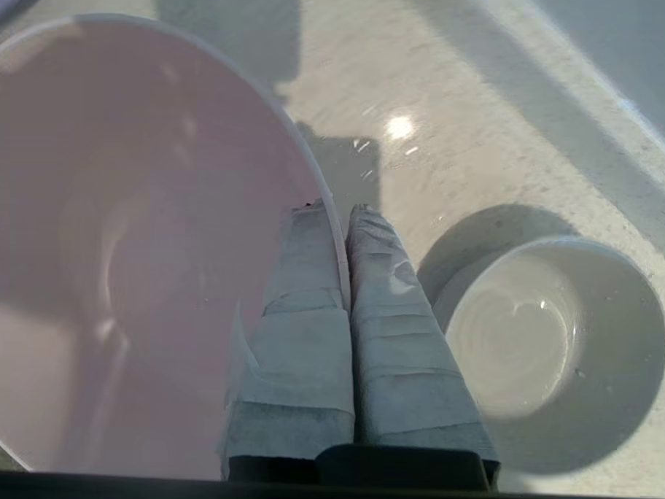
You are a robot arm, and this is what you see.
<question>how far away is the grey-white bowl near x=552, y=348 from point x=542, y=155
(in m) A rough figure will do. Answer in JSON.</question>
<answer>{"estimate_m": 0.11}</answer>
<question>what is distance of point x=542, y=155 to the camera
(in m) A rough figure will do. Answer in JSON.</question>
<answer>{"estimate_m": 0.27}</answer>
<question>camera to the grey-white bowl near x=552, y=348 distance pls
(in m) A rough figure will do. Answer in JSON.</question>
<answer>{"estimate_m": 0.28}</answer>
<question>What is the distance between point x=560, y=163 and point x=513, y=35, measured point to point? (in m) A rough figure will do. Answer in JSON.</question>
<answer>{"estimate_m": 0.08}</answer>
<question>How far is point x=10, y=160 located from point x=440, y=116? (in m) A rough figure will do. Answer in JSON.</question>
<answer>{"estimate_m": 0.21}</answer>
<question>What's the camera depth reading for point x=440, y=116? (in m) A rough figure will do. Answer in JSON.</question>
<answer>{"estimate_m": 0.26}</answer>
